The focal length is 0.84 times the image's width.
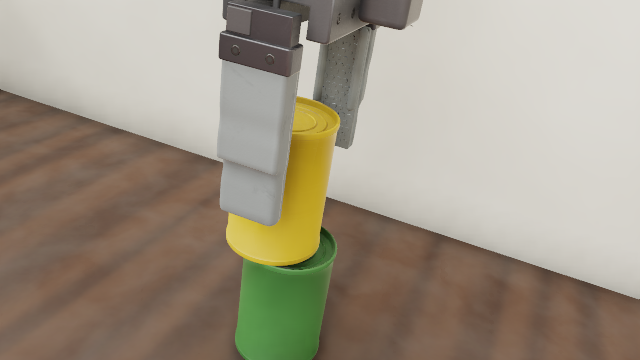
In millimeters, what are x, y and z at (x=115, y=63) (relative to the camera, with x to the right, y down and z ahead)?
(-215, -122, 565)

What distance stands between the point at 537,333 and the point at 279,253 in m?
0.224

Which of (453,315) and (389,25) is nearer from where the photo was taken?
(389,25)

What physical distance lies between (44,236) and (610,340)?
0.439 metres

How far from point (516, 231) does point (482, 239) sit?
0.031 m

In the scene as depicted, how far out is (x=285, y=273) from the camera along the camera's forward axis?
0.971 ft

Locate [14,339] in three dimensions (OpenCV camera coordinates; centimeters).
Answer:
(-18.6, 9.7, 32.7)

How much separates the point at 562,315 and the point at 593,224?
0.082m

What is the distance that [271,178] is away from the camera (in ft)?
0.765

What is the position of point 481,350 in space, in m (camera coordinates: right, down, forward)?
(0.113, 0.119, 0.375)

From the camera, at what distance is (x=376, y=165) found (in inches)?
19.60

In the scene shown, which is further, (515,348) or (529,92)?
(529,92)

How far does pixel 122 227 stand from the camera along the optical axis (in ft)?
1.445

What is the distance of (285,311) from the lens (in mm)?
310

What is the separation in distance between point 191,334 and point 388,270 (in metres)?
0.169

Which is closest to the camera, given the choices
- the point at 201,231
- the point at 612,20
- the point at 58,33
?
the point at 612,20

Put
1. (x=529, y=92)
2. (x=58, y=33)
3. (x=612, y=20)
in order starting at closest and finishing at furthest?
1. (x=612, y=20)
2. (x=529, y=92)
3. (x=58, y=33)

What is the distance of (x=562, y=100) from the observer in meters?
0.415

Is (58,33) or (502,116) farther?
(58,33)

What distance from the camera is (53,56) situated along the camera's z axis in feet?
1.946

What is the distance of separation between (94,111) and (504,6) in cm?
44.3

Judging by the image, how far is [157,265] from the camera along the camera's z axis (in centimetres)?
40.5

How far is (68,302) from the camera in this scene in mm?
359
